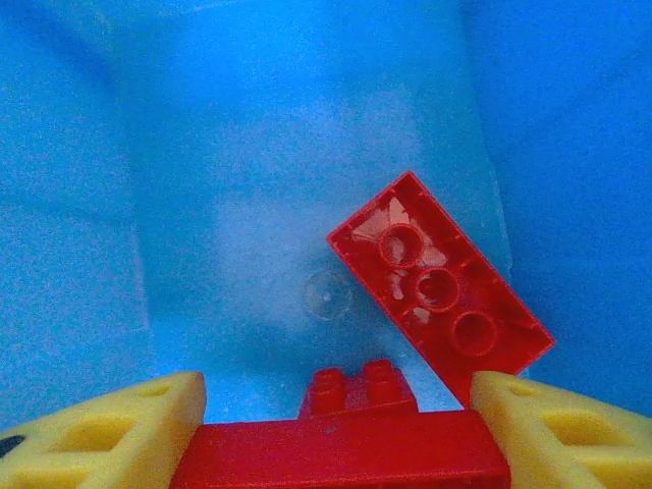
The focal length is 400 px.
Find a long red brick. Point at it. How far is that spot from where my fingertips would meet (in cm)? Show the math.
Where the fingertips would meet: pixel (336, 395), depth: about 9.3 cm
Long red brick: pixel (408, 458), depth: about 7.1 cm
Ahead = object depth - fingertip depth = 7.1 - 9.3 = -2.2 cm
Right of the fingertips: about 1.2 cm
Down from the fingertips: about 0.3 cm
Straight-line distance = sqrt(ahead^2 + right^2 + down^2) = sqrt((-2.2)^2 + 1.2^2 + 0.3^2) = 2.5 cm
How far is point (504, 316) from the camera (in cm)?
11.9
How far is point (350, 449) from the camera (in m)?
0.07
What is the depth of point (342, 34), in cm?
14.4
